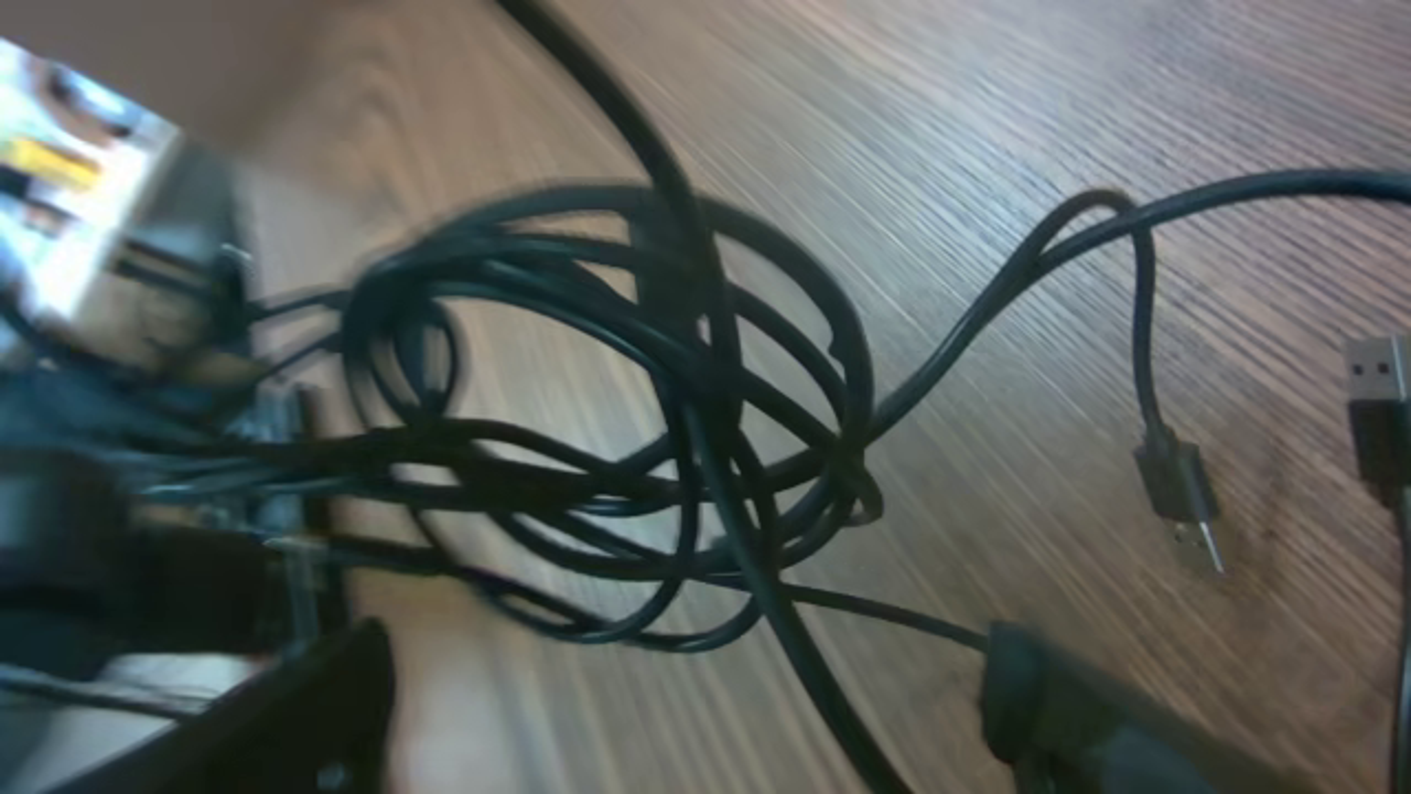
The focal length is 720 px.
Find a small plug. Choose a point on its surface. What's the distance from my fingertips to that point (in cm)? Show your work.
Where the fingertips would meet: at (697, 657), depth ≈ 9.5 cm
Small plug: at (1169, 459), depth ≈ 17.1 cm
Ahead = object depth - fingertip depth = 17.1 - 9.5 = 7.6 cm
Right of the fingertips ≈ 11.4 cm
Down from the fingertips ≈ -1.9 cm
Distance = sqrt(ahead^2 + right^2 + down^2) = sqrt(7.6^2 + 11.4^2 + (-1.9)^2) = 13.8 cm
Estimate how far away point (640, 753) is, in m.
0.24
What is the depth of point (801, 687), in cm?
21.2
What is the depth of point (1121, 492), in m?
0.17
